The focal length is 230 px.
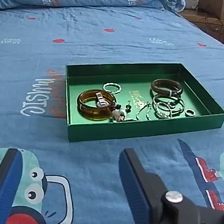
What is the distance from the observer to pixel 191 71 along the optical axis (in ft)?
2.083

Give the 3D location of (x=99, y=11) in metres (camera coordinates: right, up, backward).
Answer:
(-0.060, 0.588, -1.246)

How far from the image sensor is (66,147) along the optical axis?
35.9 centimetres

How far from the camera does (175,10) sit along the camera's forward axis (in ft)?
4.839

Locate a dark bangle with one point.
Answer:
[166, 87]

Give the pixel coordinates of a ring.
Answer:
(189, 112)

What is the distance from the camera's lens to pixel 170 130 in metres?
0.395

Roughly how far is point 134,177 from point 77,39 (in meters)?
0.763

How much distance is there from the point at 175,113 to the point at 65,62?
339 millimetres

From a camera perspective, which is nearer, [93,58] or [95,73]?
[95,73]

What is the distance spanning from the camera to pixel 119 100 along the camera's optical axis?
472 mm

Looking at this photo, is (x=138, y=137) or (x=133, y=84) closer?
(x=138, y=137)

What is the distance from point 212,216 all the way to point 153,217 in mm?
25

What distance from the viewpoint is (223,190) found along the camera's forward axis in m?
0.310

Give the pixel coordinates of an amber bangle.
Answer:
(96, 104)

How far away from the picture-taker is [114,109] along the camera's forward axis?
0.426m

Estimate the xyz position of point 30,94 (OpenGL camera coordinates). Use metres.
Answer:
(-0.175, 0.036, -0.469)

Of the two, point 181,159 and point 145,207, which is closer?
point 145,207

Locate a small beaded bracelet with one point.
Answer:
(112, 87)

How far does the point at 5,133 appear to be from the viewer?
14.47 inches

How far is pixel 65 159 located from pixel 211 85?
430 millimetres
